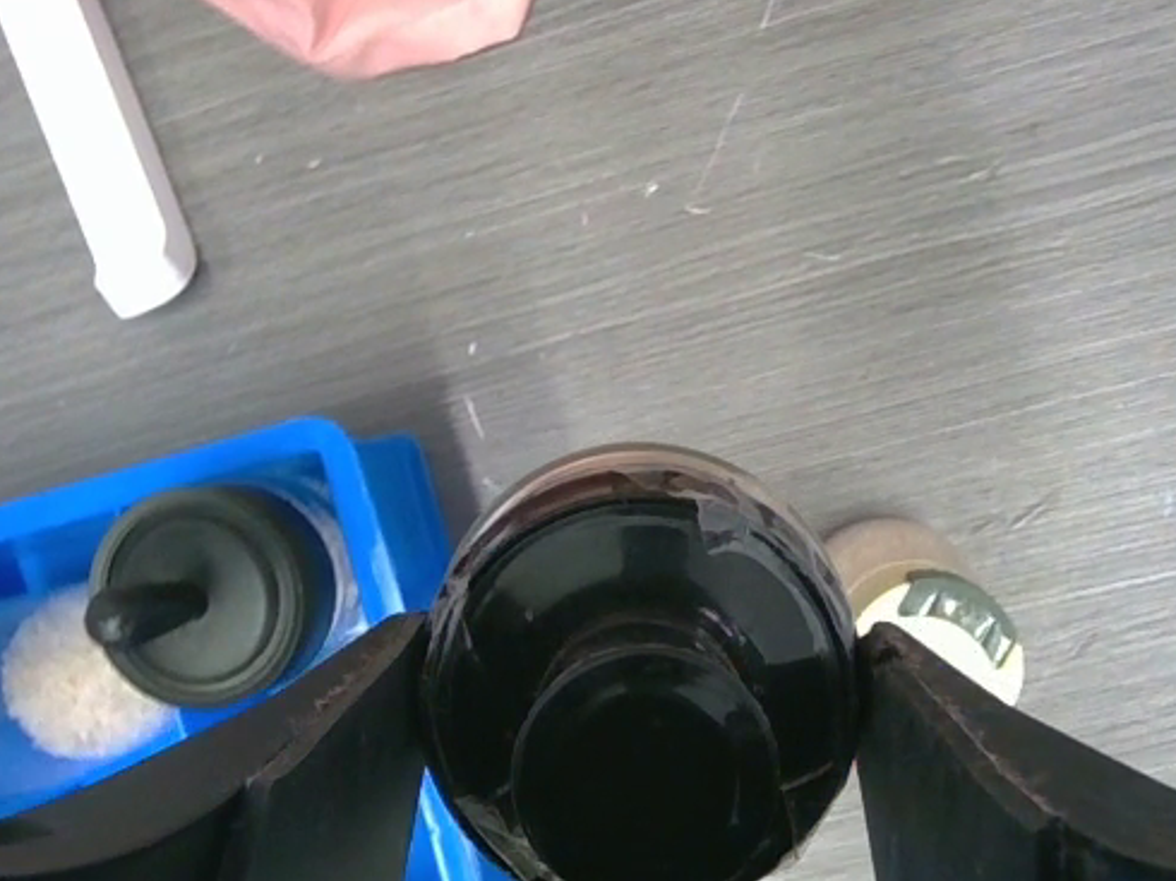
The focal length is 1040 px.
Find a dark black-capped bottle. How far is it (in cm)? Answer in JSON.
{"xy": [637, 678], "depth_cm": 10.6}
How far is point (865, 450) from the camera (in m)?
0.374
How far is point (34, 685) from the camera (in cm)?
30.3
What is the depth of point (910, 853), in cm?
11.3
